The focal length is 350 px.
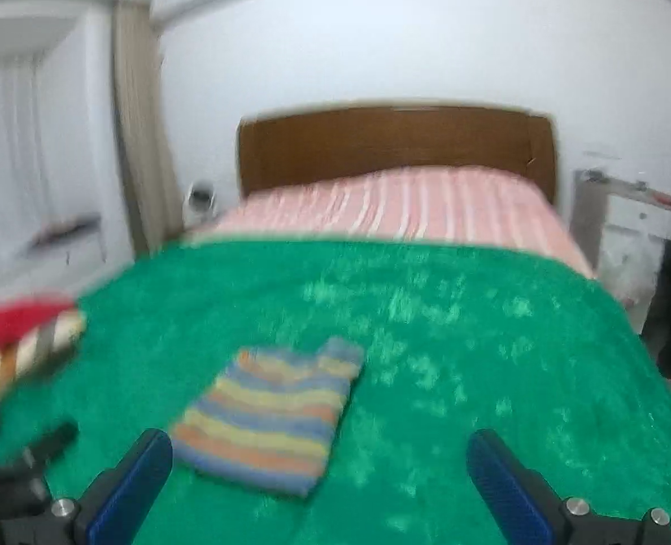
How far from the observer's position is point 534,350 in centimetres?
52.9

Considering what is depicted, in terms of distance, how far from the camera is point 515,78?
1.53 meters

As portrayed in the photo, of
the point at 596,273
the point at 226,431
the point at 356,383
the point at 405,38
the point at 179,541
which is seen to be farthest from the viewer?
the point at 405,38

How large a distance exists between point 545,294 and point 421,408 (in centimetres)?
51.1

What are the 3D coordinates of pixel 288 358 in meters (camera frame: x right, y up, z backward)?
(-0.077, -0.141, -0.557)

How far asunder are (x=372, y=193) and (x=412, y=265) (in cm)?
78.1

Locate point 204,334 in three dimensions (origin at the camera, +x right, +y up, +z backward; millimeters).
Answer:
(-260, -119, -650)

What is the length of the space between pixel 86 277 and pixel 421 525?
236.3 centimetres

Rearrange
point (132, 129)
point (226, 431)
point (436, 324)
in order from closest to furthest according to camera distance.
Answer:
point (226, 431), point (436, 324), point (132, 129)

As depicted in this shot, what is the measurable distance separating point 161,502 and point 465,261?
92.7cm

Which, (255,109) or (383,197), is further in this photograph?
(255,109)

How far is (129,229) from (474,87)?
243.7cm

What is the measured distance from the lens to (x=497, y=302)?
2.324ft

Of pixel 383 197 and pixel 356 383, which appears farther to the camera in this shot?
pixel 383 197

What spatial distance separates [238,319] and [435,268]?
534 millimetres

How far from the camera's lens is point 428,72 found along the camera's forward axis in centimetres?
167.4

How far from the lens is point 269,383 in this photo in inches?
19.04

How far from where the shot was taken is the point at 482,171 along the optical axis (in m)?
1.58

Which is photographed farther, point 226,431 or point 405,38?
point 405,38

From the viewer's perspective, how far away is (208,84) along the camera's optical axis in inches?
81.28

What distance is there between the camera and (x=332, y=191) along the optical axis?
1.80 m

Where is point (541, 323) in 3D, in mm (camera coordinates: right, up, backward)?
(417, -85, -607)

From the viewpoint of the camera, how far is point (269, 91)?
1.98 m
